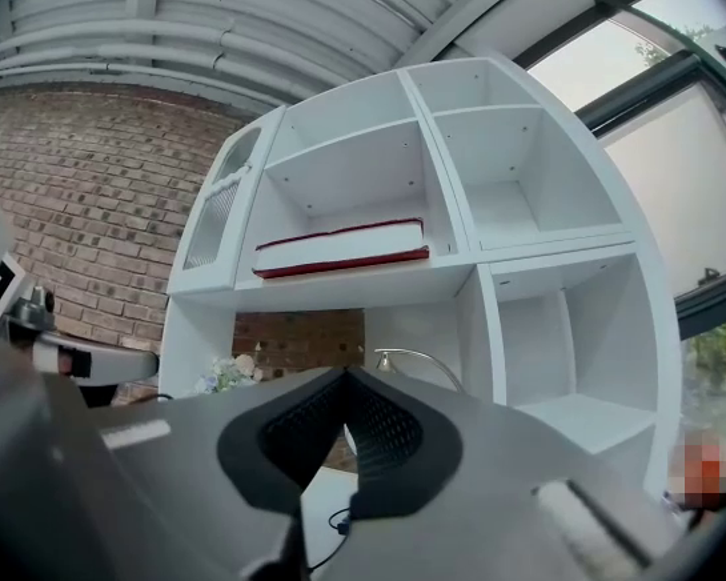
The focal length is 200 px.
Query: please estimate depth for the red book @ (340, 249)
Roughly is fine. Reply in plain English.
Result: Depth: 11 inches.
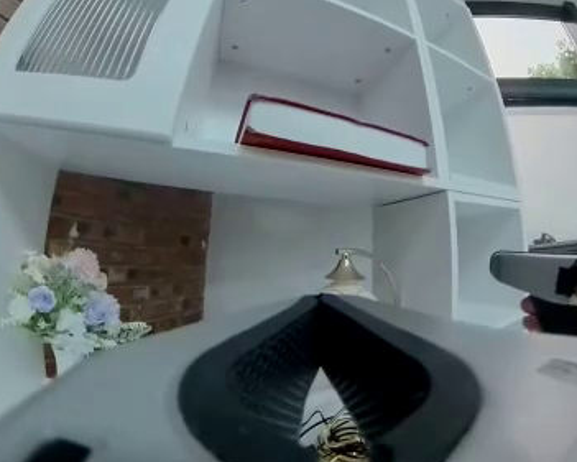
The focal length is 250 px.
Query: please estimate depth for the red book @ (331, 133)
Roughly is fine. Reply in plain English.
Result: Depth: 11 inches.
